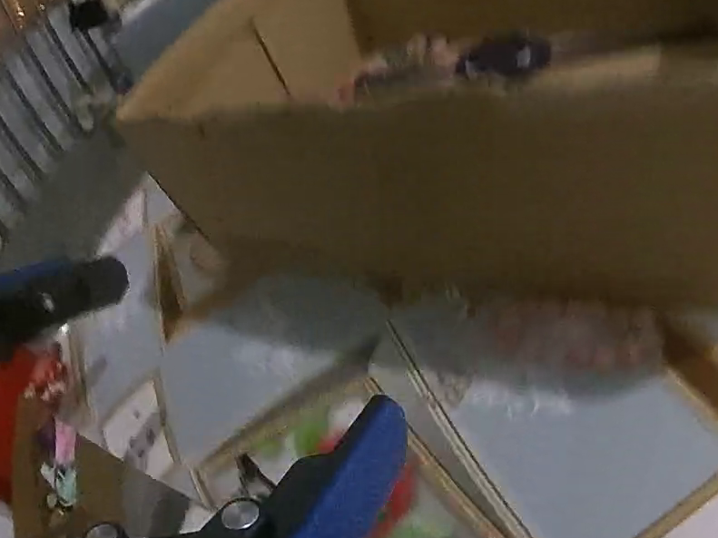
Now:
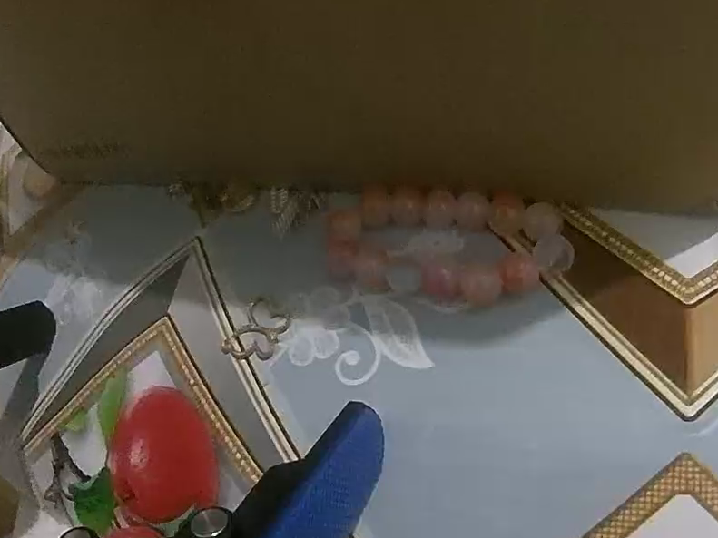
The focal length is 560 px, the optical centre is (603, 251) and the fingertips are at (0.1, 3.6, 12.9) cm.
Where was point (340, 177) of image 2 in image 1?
[503, 286]
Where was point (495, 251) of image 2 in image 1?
[613, 338]
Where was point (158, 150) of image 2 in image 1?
[345, 256]
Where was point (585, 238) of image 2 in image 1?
[671, 330]
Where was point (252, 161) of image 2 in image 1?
[427, 270]
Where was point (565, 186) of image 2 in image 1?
[655, 297]
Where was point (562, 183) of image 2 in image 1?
[653, 296]
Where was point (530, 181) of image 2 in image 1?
[632, 294]
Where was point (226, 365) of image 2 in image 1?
[423, 411]
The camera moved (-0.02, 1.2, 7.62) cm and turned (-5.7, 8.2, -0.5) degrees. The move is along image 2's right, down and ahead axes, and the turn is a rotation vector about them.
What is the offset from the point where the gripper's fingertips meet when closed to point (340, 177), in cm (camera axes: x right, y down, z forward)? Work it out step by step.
In image 1: (503, 286)
Lens distortion: too large to triangulate
Depth ≈ 14.2 cm
Right of the camera ≈ -7.3 cm
Down from the camera ≈ -2.1 cm
From the fingertips = (right, down, depth) - fingertips = (-7.3, -2.1, 14.2) - (0.1, 3.6, 12.9) = (-7.4, -5.7, 1.3) cm
Between the fingers? no
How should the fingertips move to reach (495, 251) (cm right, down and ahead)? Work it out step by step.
In image 1: (613, 338)
Lens distortion: too large to triangulate
Depth ≈ 13.7 cm
Right of the camera = (x - centre x) * depth / focal length = (495 - 603) * 13.7 / 560 = -2.6 cm
Down from the camera = (y - centre y) * depth / focal length = (251 - 251) * 13.7 / 560 = 0.0 cm
From the fingertips = (right, down, depth) - fingertips = (-2.6, 0.0, 13.7) - (0.1, 3.6, 12.9) = (-2.7, -3.6, 0.8) cm
Between the fingers? no
